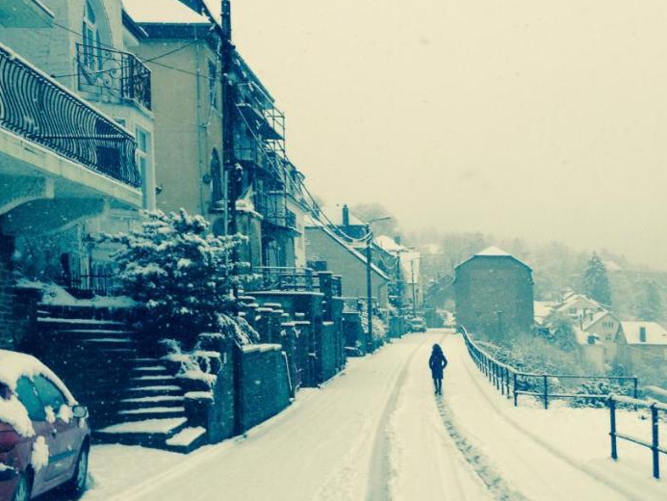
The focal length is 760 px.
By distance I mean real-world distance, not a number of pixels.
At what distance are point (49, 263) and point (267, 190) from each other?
80.0ft

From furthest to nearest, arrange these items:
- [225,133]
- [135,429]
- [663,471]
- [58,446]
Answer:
[225,133] → [135,429] → [663,471] → [58,446]

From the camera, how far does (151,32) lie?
32.4 metres

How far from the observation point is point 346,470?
442 inches

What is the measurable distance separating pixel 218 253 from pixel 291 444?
454 centimetres

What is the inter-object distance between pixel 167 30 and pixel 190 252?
18.4 metres

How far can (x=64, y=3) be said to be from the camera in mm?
19115

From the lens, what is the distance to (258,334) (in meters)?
21.4

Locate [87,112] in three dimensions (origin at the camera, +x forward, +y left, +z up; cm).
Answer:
(1551, 482, 266)

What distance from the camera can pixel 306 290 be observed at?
3440cm

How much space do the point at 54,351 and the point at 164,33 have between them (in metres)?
20.5

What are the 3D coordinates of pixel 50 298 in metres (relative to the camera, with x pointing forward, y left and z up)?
(16.45, 6.03, -1.05)

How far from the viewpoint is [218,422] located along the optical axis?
15.1m

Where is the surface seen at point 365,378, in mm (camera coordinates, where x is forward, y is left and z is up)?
(33798, -1432, -5751)

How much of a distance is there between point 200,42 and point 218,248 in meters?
17.8

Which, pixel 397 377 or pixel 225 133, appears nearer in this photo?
pixel 225 133

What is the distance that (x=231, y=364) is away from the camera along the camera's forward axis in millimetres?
16454

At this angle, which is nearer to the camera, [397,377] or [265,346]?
[265,346]

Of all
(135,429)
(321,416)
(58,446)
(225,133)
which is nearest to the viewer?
(58,446)

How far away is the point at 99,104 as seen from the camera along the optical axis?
20.5 meters

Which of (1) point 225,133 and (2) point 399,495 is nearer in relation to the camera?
(2) point 399,495

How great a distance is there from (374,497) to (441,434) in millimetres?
6922

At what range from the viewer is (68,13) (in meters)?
19.1
